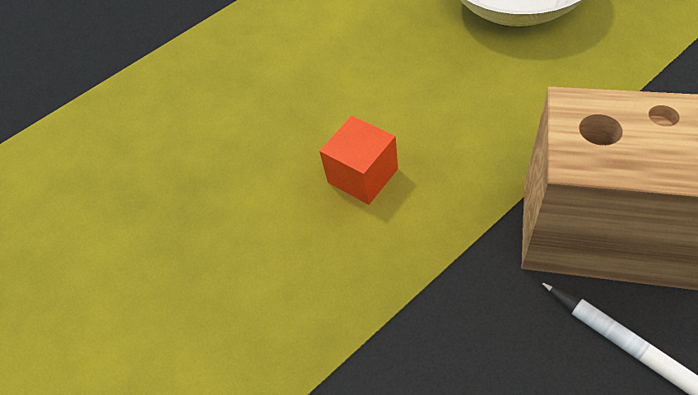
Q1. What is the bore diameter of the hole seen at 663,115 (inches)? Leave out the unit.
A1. 0.4

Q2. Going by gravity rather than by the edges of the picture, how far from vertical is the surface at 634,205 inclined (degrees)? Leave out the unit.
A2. 0

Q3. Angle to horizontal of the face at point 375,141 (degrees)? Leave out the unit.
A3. 0

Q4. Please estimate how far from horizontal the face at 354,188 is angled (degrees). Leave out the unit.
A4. 90

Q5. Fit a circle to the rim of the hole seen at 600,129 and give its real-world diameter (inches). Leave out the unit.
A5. 0.6

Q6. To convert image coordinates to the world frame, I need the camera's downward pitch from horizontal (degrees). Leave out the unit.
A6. 55

